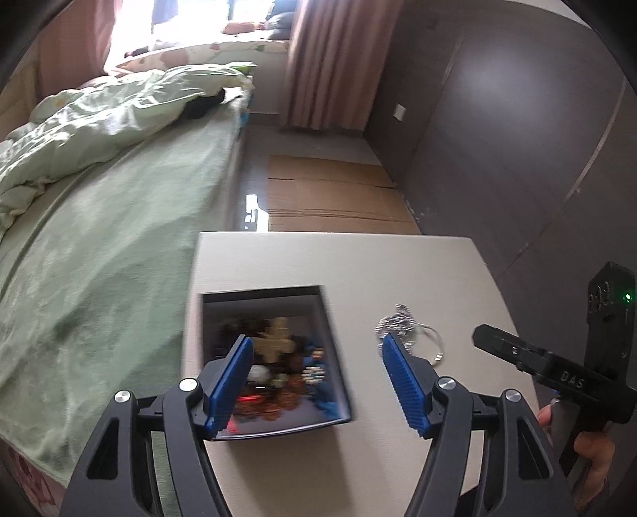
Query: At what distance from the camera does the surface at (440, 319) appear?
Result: About 27.9 centimetres from the camera.
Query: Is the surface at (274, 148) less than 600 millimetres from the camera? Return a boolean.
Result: false
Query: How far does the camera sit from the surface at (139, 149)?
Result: Its depth is about 38.8 centimetres.
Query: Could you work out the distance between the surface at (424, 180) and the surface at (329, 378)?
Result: I get 108.9 centimetres.
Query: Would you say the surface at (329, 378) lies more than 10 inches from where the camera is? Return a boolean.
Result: false
